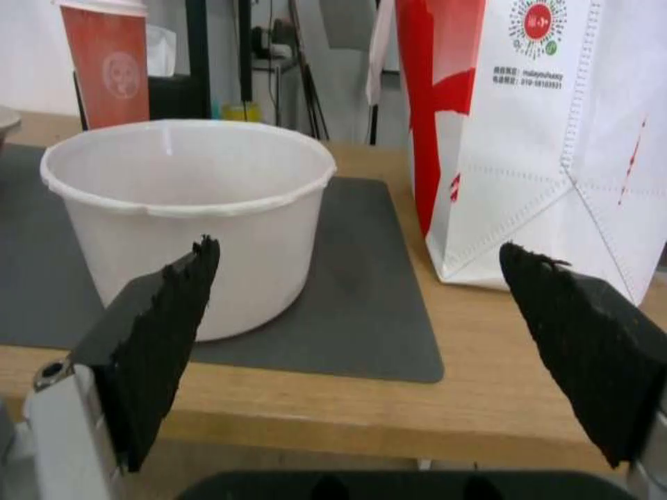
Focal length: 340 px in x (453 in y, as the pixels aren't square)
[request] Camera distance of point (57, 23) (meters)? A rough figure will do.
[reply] 0.76 m
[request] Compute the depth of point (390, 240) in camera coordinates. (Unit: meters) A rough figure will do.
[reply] 0.43 m
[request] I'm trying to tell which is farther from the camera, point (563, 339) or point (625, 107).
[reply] point (625, 107)
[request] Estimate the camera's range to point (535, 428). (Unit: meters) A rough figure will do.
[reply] 0.23 m
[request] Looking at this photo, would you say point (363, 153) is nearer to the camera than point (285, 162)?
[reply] no
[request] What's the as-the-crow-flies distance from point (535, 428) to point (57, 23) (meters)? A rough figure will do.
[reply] 1.04 m
